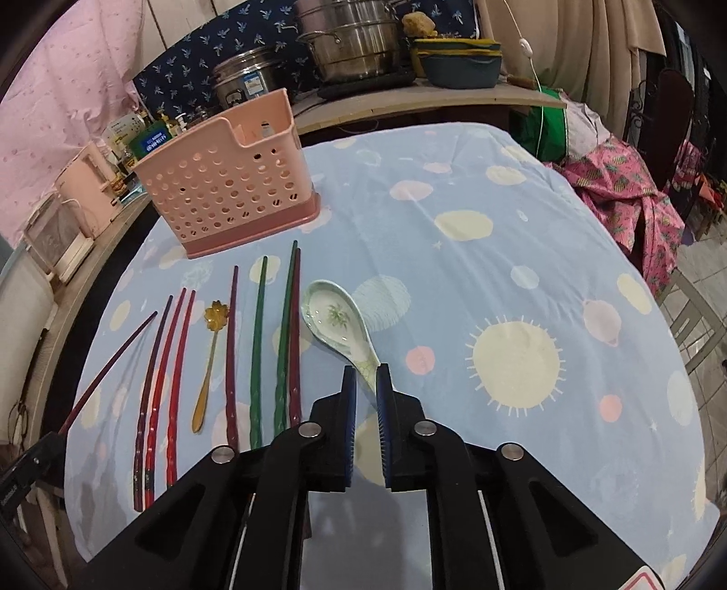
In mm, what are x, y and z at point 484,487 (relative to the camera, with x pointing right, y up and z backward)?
(34, -53, -64)

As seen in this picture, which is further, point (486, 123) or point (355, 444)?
point (486, 123)

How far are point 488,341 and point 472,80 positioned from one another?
692 millimetres

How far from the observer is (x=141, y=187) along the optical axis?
22.75 inches

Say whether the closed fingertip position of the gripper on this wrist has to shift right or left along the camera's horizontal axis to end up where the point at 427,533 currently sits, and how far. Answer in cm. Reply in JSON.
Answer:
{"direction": "right", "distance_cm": 3.2}

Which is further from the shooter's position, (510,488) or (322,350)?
(322,350)

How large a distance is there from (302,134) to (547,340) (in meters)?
0.600

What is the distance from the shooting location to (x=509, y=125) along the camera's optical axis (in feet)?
2.020

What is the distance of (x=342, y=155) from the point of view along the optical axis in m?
0.391

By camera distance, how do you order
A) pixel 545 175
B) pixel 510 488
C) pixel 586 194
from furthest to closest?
pixel 586 194 > pixel 545 175 > pixel 510 488

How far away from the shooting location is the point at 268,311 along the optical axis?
22.6 centimetres

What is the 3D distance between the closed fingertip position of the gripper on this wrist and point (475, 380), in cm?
7.2

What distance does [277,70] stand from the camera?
64.0cm

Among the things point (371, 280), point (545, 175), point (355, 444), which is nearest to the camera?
point (355, 444)

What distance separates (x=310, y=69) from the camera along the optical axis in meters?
0.808

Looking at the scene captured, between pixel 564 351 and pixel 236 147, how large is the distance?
31.6 cm

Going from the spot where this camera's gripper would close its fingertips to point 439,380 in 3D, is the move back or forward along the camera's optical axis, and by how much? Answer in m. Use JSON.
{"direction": "forward", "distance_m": 0.034}

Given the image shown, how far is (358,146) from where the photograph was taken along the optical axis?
1.332 feet

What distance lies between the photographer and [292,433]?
7.5 cm

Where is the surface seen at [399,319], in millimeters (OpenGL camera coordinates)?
(23, -10, -194)

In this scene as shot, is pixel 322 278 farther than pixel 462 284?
Yes

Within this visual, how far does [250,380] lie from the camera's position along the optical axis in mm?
190

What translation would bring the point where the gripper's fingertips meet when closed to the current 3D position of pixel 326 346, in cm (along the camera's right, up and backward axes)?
(-2.9, 0.7, -6.5)

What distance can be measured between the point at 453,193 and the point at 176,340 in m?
0.323

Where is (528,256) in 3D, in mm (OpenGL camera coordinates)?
(135, 41, -203)

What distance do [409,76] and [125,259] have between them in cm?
87.9

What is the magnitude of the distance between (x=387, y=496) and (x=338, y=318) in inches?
4.63
